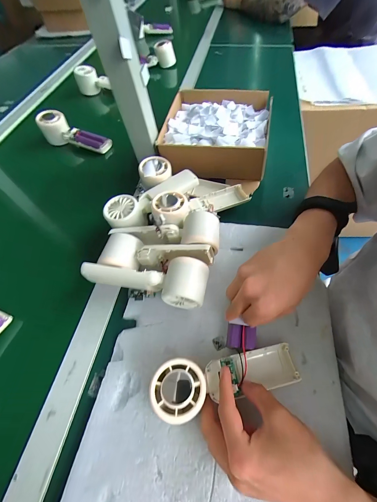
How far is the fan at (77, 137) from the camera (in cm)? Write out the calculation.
Endpoints: (36, 115), (106, 153)
Real size ≈ 18.8 cm
Apparent size = √((106 - 36)² + (153 - 115)²) = 80 px
Focal length ≈ 240 px
Depth = focal length · real size / apparent size = 240 · 18.8 / 80 = 56.4 cm
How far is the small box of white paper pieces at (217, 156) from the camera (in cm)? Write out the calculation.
Endpoints: (156, 145), (267, 145)
Real size ≈ 23.5 cm
Apparent size = 267 - 156 = 111 px
Depth = focal length · real size / apparent size = 240 · 23.5 / 111 = 50.8 cm
